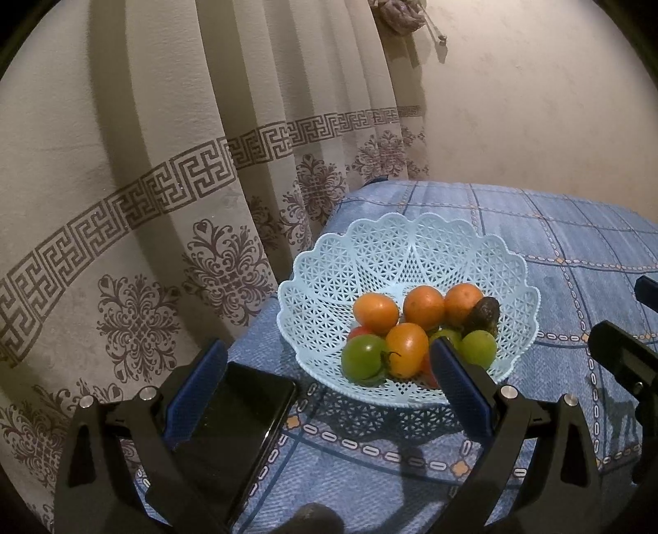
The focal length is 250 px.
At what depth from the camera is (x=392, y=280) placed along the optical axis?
0.271m

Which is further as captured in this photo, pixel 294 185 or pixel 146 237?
pixel 294 185

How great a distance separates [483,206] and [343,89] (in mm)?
426

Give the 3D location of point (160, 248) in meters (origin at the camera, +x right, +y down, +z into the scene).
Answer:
(-0.188, -0.024, 0.241)

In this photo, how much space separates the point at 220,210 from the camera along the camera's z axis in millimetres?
231

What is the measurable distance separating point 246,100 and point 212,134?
0.343ft

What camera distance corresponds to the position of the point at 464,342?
0.474ft

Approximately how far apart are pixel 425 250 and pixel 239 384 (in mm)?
236

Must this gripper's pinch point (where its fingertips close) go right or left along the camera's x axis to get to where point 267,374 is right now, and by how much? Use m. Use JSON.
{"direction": "left", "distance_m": 0.052}

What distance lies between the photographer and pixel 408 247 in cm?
27.6

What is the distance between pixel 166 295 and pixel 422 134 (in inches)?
44.71

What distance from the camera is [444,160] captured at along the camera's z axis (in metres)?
1.008

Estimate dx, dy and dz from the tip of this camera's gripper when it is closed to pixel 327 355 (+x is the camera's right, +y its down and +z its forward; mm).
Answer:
(1, 32, 60)

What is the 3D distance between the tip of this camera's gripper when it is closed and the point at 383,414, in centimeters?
8.6

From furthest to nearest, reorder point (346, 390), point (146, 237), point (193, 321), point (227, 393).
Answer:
1. point (193, 321)
2. point (146, 237)
3. point (227, 393)
4. point (346, 390)

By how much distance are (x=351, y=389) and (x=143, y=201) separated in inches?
10.62

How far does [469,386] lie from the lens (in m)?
0.072

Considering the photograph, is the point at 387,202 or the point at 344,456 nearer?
the point at 344,456

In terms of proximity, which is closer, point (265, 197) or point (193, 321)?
point (193, 321)

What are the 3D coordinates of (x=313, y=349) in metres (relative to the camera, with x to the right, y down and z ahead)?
(-0.010, 0.061, 0.187)

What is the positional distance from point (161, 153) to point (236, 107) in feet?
0.454

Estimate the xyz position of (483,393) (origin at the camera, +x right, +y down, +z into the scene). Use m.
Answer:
(0.052, 0.041, 0.065)

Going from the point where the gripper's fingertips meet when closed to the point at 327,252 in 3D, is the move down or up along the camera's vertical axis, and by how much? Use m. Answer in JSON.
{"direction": "up", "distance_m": 0.053}

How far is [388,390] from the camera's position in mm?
158

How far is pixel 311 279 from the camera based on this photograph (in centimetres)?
24.6

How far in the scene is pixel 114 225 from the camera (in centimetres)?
19.7

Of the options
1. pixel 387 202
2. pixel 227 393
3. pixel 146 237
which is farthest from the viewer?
pixel 387 202
